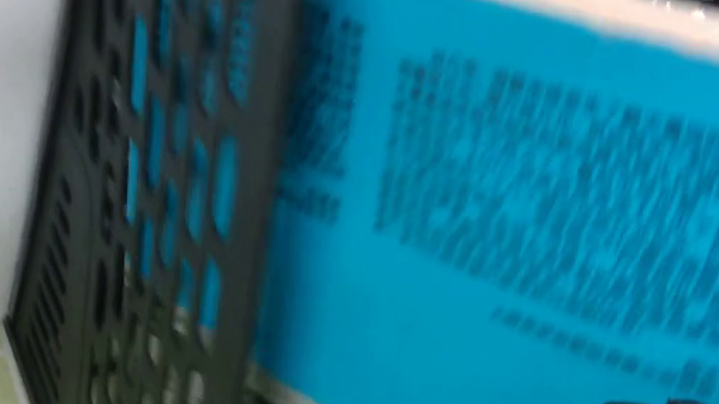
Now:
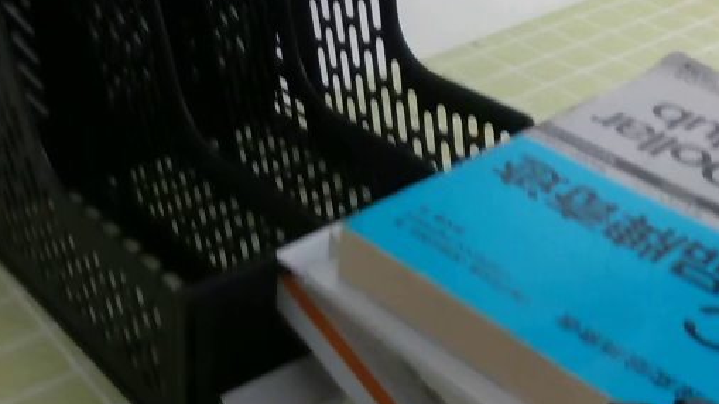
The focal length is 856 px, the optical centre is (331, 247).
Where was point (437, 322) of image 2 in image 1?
out of view
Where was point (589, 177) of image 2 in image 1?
out of view
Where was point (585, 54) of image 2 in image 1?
out of view
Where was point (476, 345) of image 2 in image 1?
out of view
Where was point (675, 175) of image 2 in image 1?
out of view
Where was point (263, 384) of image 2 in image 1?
out of view
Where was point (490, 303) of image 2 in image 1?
out of view
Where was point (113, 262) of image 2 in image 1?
out of view
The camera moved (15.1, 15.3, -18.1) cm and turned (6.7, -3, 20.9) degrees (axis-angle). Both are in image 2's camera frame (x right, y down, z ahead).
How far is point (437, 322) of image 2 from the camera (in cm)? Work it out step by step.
Same point in image 1: out of view, so can't triangulate
Estimated depth ≈ 29.6 cm
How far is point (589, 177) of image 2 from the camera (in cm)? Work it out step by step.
Same point in image 1: out of view, so can't triangulate
Estimated depth ≈ 34.4 cm
